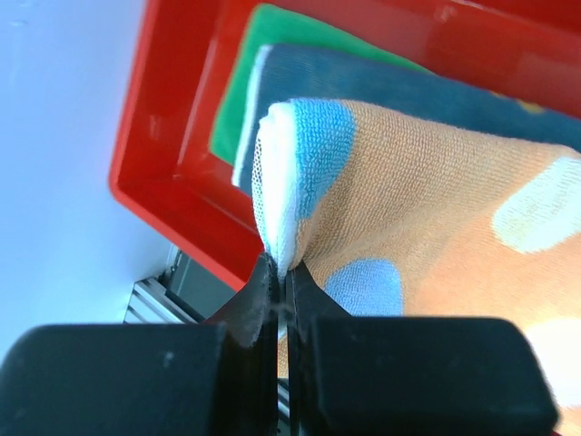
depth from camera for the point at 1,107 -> 10.2 inches.
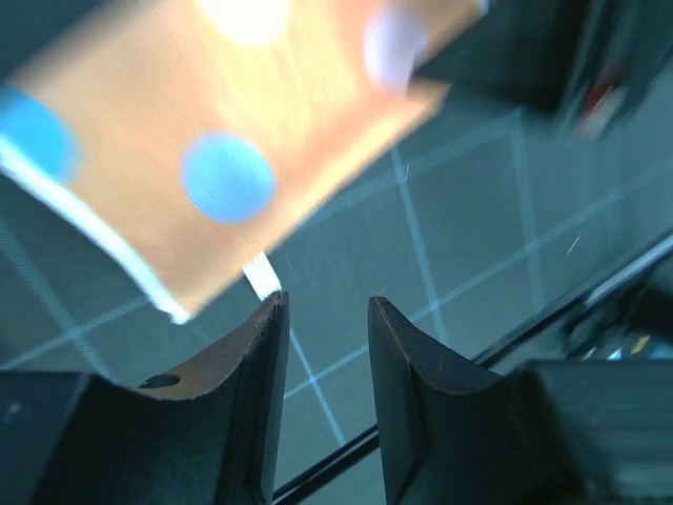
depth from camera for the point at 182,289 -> 8.3 inches.
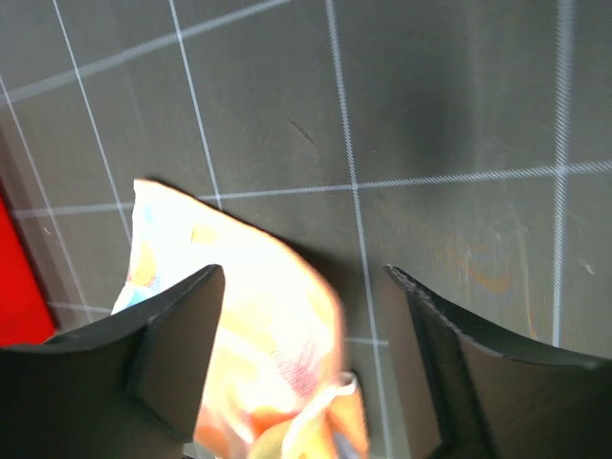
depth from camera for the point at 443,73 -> 7.3 inches.
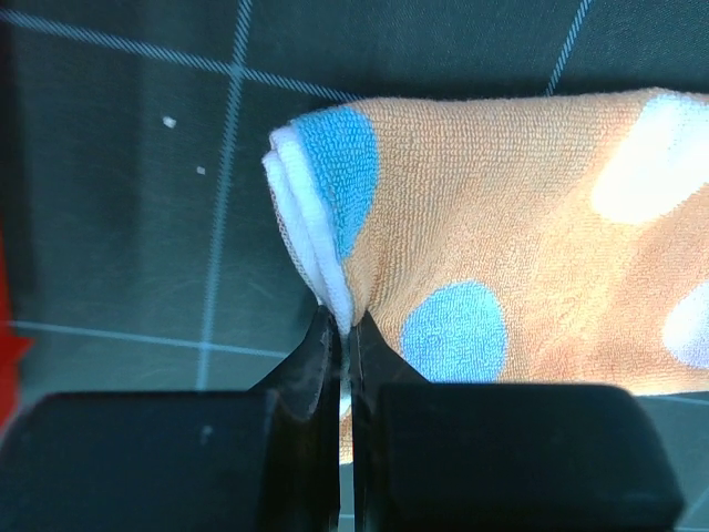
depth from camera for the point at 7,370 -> 6.2 inches.
